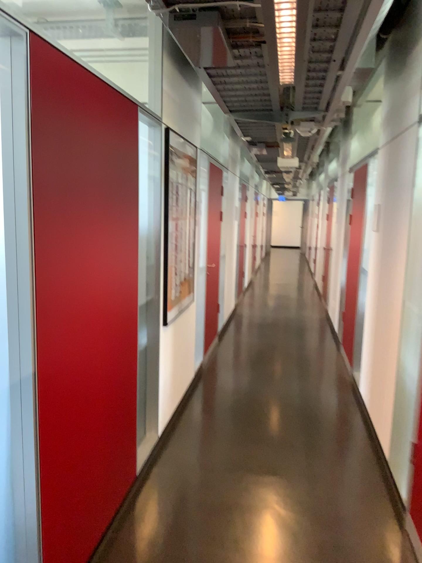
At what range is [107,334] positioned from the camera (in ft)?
7.35

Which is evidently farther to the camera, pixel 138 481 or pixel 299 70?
pixel 138 481

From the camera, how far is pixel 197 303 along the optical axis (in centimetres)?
457

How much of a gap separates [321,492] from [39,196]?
2.28 metres

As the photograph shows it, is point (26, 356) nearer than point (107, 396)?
Yes

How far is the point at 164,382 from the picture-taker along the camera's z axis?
3.39 m

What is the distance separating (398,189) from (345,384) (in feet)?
6.99

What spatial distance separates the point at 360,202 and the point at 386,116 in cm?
125

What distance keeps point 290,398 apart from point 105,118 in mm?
2924

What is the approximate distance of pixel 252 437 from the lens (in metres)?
3.36

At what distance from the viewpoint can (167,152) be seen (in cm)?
311

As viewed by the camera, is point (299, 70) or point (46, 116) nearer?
point (46, 116)

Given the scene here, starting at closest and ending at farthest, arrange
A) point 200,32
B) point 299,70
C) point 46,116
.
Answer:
point 46,116 → point 200,32 → point 299,70

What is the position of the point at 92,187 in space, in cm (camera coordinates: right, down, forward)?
(-49, -37, 194)

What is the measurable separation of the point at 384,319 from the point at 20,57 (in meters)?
2.53

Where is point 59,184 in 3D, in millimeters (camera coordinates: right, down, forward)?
(-530, -318, 1646)

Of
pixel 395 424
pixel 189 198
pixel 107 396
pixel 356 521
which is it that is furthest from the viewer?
pixel 189 198

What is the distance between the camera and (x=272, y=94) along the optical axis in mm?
2781

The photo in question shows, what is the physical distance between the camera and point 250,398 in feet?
13.4

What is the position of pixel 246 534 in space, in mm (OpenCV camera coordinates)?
(182, 1306, 2361)

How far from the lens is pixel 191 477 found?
284 cm

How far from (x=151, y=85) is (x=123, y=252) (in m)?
1.09

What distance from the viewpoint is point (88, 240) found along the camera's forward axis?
192 cm
